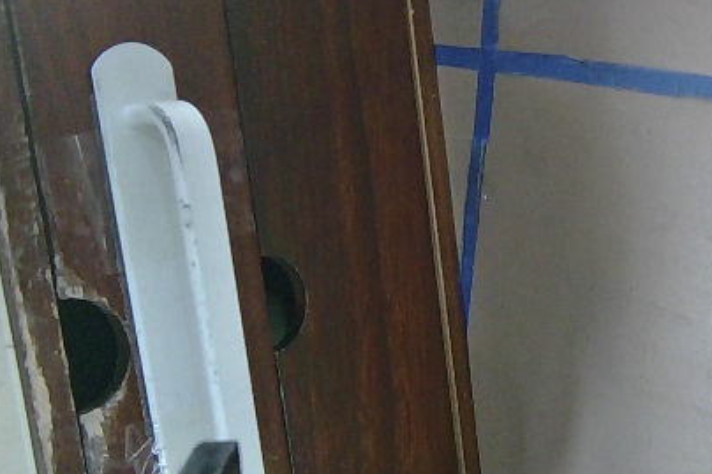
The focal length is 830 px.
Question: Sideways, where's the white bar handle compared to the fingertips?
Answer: left by 0.096 meters

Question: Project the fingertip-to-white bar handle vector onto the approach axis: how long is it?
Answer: around 0.119 meters

